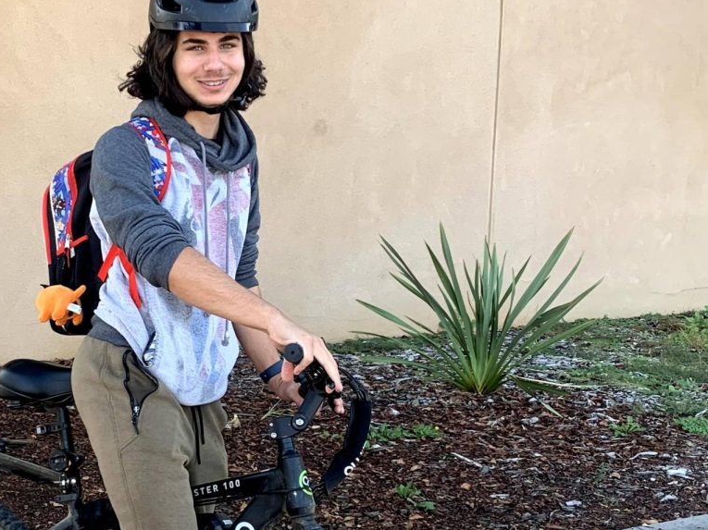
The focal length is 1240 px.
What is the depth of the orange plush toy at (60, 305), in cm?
286.1
